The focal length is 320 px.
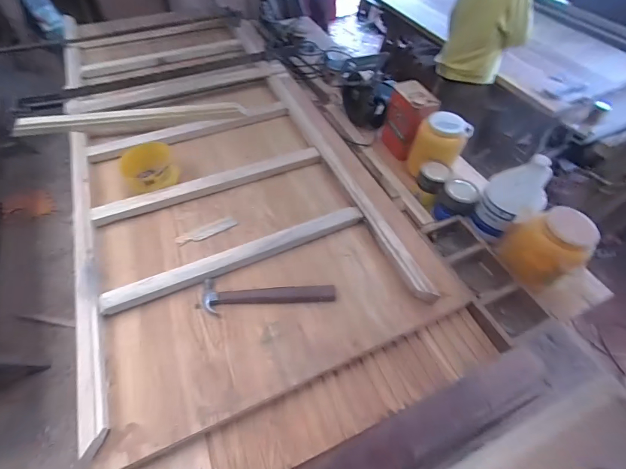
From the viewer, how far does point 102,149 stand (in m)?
1.09

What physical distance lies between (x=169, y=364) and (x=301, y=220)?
0.51 meters

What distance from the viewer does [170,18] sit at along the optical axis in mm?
1961

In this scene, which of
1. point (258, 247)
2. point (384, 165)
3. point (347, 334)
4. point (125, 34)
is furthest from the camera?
point (125, 34)

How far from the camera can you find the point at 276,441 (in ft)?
2.27

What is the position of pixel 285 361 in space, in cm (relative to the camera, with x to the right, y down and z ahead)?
(-6.3, 28.3, 73.1)

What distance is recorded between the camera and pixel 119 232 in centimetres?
91.1

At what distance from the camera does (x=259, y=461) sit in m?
0.67

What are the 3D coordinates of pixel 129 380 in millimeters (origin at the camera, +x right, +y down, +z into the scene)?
(-400, 318, 702)

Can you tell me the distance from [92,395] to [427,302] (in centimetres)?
76.0

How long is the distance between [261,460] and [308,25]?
6.530ft

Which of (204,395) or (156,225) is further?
(156,225)

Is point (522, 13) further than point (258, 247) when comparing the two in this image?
Yes

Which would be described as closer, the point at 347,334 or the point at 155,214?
the point at 347,334

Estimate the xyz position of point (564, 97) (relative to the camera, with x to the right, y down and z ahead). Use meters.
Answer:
(1.614, -0.880, 2.109)

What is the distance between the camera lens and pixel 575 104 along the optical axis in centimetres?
210.9

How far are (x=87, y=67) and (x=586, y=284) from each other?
2.08 m

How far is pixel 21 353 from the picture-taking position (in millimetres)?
1709

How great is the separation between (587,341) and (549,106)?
153.4cm

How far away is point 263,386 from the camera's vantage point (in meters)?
0.70

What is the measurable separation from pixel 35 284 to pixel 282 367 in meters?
2.16

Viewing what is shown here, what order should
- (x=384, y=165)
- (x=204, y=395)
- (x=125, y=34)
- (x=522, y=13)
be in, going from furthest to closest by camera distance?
(x=522, y=13)
(x=125, y=34)
(x=384, y=165)
(x=204, y=395)

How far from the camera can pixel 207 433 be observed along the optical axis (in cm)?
69.0
